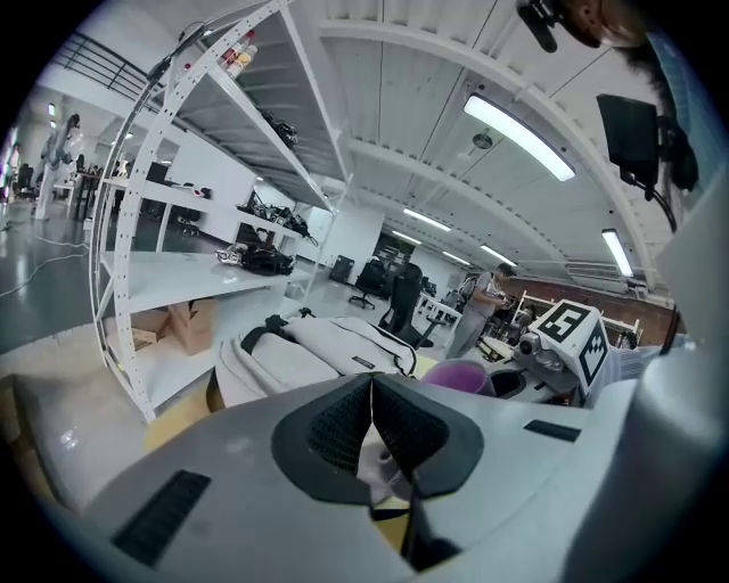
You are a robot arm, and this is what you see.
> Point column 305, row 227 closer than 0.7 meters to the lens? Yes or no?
No
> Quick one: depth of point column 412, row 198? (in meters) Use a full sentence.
Seen from the camera, point column 412, row 198 lies at a depth of 3.90 meters.
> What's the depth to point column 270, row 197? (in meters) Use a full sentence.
Point column 270, row 197 is at a depth of 4.30 meters.
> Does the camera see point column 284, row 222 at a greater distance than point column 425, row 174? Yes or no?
No
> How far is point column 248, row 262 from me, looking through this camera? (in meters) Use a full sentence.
The z-distance from the camera to point column 248, row 262 is 1.17 meters.
